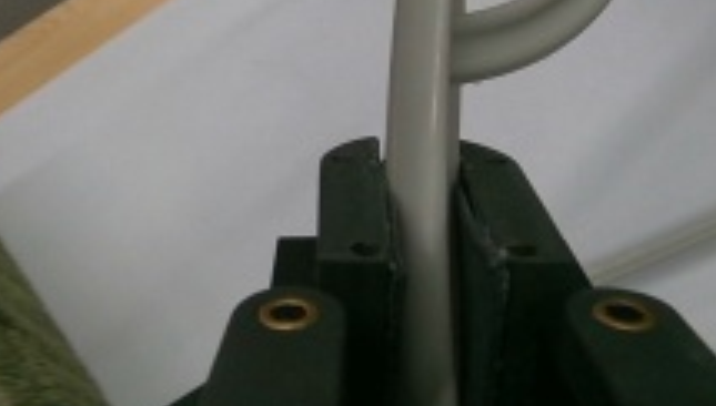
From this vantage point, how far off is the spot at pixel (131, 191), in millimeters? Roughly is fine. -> 385mm
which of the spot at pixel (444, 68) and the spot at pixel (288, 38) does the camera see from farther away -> the spot at pixel (288, 38)
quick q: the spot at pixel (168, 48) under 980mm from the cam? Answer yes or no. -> yes
